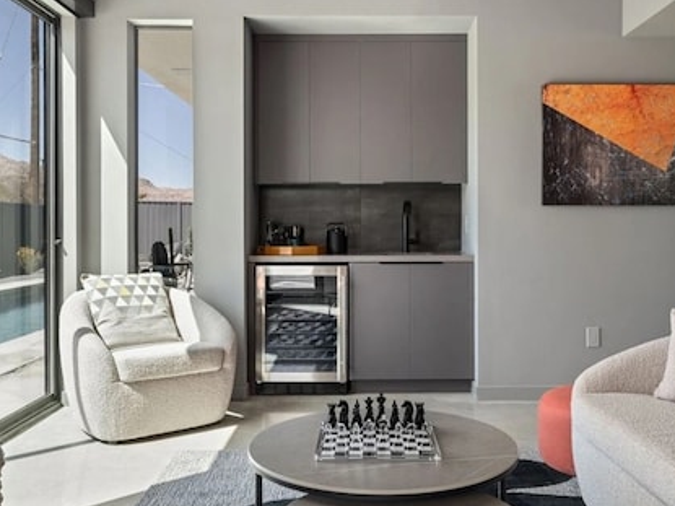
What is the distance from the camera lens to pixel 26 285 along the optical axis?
13.0 feet

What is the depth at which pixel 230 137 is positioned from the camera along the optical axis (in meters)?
4.34

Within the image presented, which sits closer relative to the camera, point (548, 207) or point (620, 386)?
point (620, 386)

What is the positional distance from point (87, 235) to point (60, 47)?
3.92 ft

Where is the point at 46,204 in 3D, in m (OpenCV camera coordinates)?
(-1.80, -0.30, 4.22)

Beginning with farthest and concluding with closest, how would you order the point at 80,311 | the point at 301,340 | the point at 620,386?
the point at 301,340
the point at 80,311
the point at 620,386

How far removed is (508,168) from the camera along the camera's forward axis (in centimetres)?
435

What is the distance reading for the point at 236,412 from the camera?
416 centimetres

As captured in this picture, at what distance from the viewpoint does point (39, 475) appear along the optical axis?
3134 mm

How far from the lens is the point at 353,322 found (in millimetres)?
4503

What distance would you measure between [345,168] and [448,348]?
1.44 metres

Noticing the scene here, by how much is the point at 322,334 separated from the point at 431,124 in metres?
1.65

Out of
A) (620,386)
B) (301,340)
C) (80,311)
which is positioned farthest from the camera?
(301,340)

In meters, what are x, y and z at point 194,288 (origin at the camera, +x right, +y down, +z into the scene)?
(-0.93, 0.23, 4.42)

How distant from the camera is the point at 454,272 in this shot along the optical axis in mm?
4465

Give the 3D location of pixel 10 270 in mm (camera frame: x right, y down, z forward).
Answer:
(-1801, 96, 3784)

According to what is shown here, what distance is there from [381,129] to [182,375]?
218 cm

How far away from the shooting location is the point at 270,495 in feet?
9.21

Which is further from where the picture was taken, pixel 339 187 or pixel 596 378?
pixel 339 187

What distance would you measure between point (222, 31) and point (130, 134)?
893 millimetres

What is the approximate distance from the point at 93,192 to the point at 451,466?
322 cm

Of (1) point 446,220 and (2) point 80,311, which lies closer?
(2) point 80,311

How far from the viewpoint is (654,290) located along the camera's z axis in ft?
14.3
